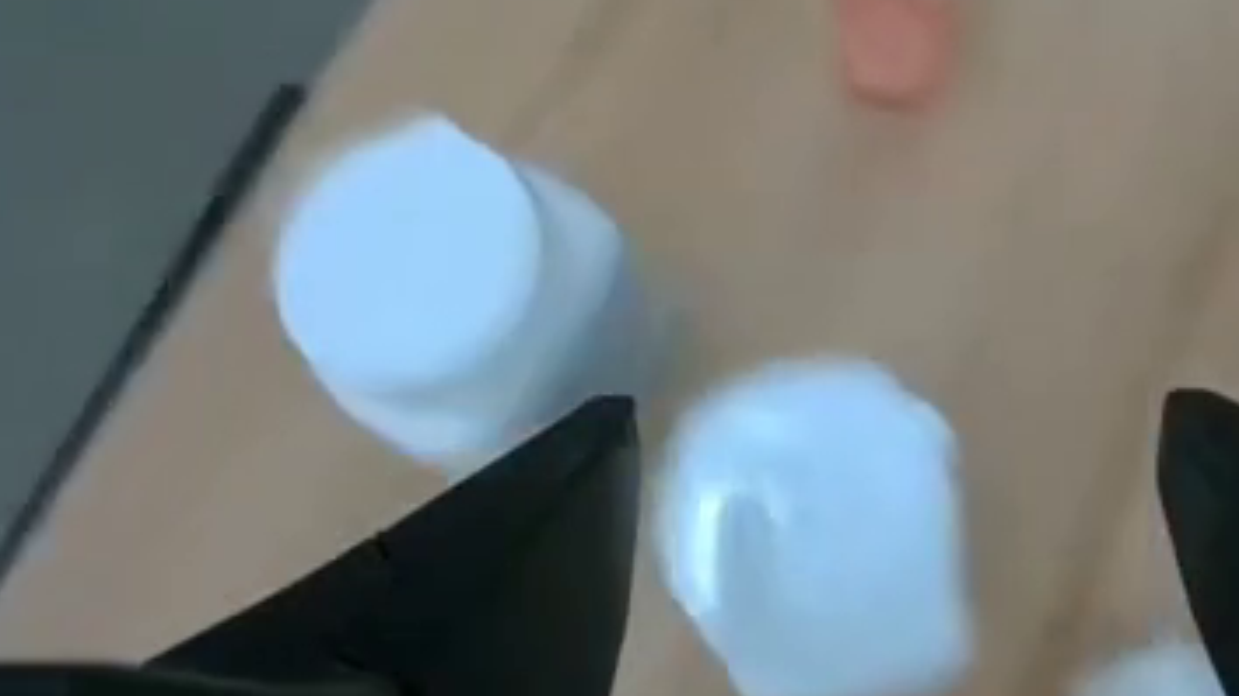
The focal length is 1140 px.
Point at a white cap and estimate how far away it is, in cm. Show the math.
Position in the image: (418, 285)
Edge pixels: (284, 324), (534, 199)
Size in the image = √((534 − 284)² + (324 − 199)²) = 280 px
Actual size ≈ 3.8 cm
Distance from the camera = focal length × actual size / size in the image = 1140 × 3.8 / 280 = 15.5 cm
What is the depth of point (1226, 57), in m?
0.25
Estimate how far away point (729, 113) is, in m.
0.25
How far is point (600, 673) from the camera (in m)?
0.09
